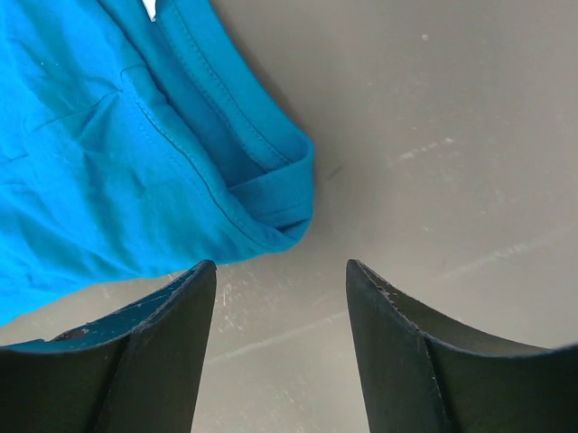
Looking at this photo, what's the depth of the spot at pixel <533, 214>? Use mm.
147 mm

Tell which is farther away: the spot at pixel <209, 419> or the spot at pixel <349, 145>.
The spot at pixel <209, 419>

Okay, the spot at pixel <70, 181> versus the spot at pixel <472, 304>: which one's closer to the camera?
The spot at pixel <70, 181>

